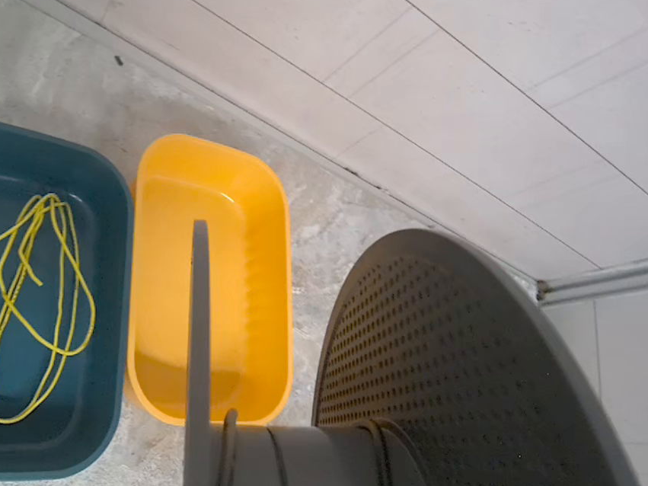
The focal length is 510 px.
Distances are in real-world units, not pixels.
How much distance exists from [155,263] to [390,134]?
0.338 meters

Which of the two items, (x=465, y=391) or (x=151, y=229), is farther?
(x=151, y=229)

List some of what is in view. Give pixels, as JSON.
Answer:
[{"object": "yellow-green cord", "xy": [33, 302]}]

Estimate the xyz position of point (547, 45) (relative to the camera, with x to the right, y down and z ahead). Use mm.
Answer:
(193, -167, 555)

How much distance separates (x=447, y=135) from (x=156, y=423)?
0.457 metres

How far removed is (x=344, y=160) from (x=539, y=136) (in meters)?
0.215

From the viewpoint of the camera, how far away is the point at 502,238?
2.825 ft

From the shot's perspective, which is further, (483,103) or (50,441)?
(483,103)

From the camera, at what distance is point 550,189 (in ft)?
2.462

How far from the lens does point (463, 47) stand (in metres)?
0.558

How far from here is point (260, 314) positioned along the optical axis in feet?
1.697

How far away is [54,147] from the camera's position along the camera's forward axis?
0.376m

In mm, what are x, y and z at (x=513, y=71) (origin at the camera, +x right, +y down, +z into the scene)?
(174, -154, 582)

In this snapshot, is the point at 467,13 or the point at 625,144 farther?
the point at 625,144

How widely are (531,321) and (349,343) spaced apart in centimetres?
8.9

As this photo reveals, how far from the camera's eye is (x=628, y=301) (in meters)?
0.894

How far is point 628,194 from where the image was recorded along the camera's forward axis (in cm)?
74.8

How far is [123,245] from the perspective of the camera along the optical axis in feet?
1.307
